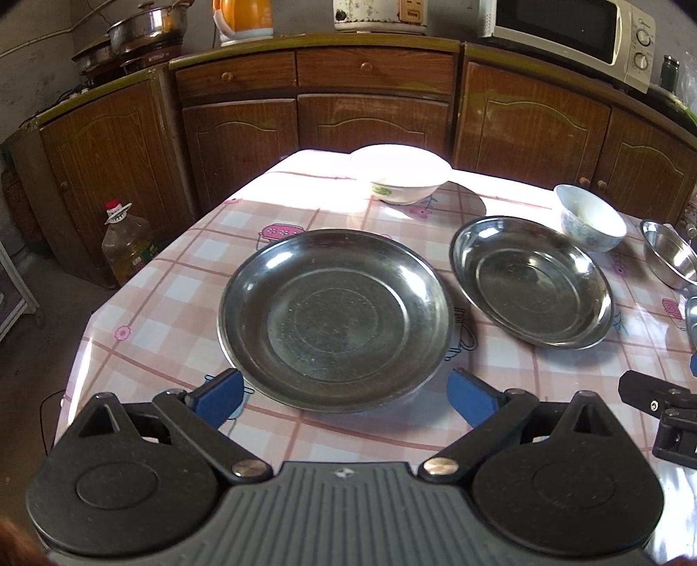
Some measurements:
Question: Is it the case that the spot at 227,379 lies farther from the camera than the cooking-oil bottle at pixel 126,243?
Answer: no

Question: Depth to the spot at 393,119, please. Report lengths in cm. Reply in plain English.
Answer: Measured from the camera, the spot at 393,119 is 67.5 centimeters away.

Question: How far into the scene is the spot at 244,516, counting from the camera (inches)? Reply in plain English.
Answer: In this image, the depth of the spot at 244,516 is roughly 1.8 inches.

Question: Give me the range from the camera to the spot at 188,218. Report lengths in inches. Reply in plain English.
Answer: The distance between the lens and the spot at 188,218 is 38.4 inches.

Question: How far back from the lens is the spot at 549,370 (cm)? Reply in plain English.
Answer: The estimated depth of the spot at 549,370 from the camera is 26.1 centimeters.

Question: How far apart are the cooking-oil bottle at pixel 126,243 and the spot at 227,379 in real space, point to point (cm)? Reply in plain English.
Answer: Between the cooking-oil bottle at pixel 126,243 and the spot at 227,379, the distance is 87.3 centimeters.

